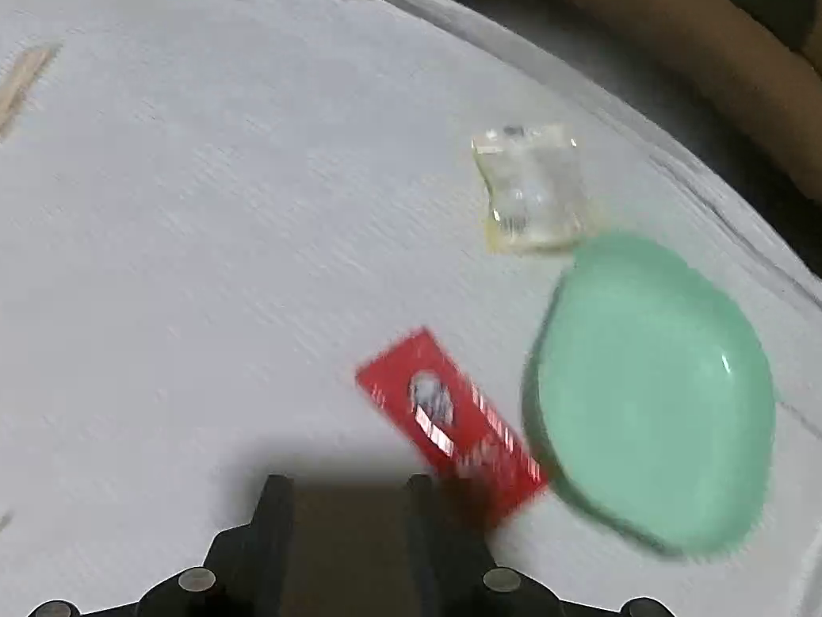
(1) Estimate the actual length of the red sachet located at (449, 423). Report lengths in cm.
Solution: around 7.3 centimeters
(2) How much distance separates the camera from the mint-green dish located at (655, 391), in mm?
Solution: Close to 176 millimeters.
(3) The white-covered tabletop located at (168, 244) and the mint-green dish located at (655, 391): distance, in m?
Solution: It comes to 0.210 meters.
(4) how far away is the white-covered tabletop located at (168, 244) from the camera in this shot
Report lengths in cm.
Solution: Approximately 18.4 centimeters.
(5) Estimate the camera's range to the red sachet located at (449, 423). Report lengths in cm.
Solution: Looks like 16.5 centimeters.
